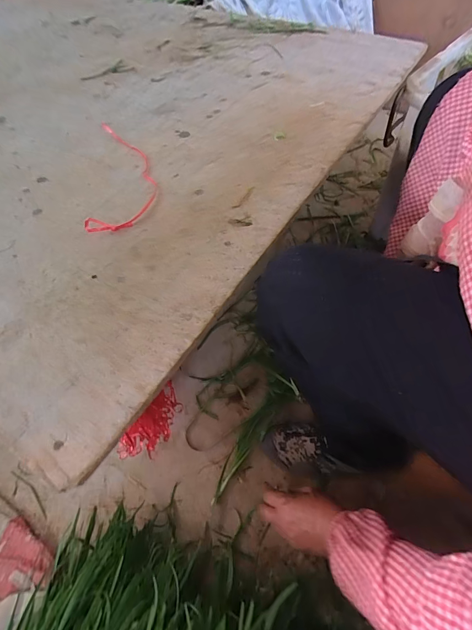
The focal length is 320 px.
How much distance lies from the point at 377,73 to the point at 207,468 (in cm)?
75.8

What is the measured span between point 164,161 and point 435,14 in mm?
1137

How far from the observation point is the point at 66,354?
28.6 centimetres

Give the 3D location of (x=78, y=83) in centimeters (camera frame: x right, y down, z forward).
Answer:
(-29.6, -43.6, 60.8)

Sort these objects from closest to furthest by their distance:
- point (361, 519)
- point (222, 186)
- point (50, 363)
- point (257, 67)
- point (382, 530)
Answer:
point (50, 363), point (382, 530), point (361, 519), point (222, 186), point (257, 67)

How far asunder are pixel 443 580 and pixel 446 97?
509 millimetres

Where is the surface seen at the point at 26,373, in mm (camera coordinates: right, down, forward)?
(-177, 50, 273)

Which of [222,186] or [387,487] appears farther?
[387,487]

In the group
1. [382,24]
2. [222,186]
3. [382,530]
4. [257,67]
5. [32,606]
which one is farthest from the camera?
[382,24]

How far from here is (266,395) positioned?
0.635 meters

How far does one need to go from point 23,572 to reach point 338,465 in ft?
1.661

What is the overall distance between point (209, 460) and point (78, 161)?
20.52 inches

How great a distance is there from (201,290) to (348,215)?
2.469 feet

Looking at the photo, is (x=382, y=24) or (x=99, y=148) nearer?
(x=99, y=148)

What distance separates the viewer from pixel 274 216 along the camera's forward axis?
374 mm

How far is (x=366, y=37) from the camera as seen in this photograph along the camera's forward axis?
65.1cm

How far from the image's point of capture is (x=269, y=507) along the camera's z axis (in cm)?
43.5

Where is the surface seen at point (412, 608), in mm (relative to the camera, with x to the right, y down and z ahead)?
(132, 220, 242)

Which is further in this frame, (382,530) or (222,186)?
(222,186)

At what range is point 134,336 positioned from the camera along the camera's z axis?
0.292 metres

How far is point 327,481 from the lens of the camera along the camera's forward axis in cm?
55.1

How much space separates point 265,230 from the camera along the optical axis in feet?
1.190

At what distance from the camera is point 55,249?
0.359m
